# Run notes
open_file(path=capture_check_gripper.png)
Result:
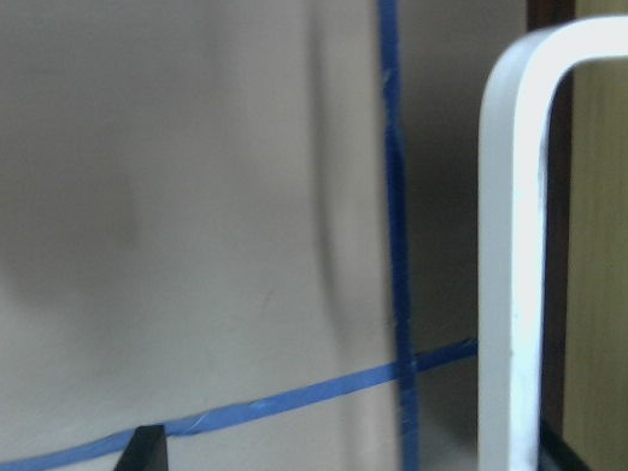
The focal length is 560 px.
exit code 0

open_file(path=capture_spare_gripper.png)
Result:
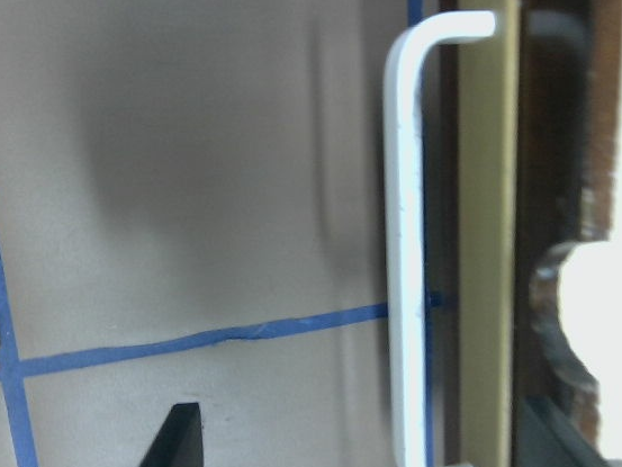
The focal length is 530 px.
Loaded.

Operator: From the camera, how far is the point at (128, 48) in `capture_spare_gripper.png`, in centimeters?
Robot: 26.2
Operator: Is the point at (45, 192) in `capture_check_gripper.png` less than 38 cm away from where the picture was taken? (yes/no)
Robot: Yes
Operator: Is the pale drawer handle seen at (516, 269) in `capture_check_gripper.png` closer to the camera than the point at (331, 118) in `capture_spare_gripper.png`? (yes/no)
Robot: Yes
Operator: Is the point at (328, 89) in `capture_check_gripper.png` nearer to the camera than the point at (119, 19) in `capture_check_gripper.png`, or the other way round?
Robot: point at (119, 19) in `capture_check_gripper.png`
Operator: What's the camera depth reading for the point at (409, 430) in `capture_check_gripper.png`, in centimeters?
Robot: 32.0
